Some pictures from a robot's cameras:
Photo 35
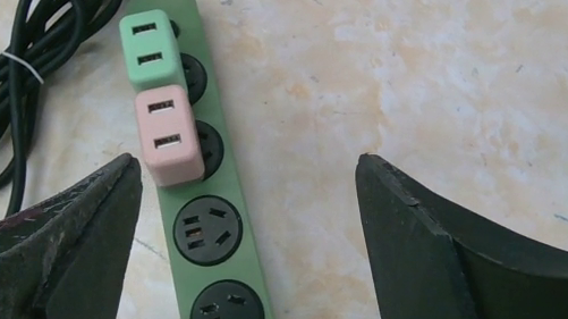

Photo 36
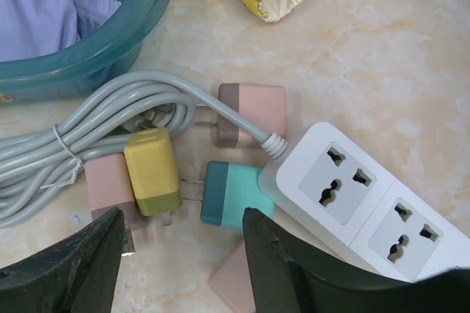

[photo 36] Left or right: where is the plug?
Left.
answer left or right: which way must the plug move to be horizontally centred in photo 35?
Right.
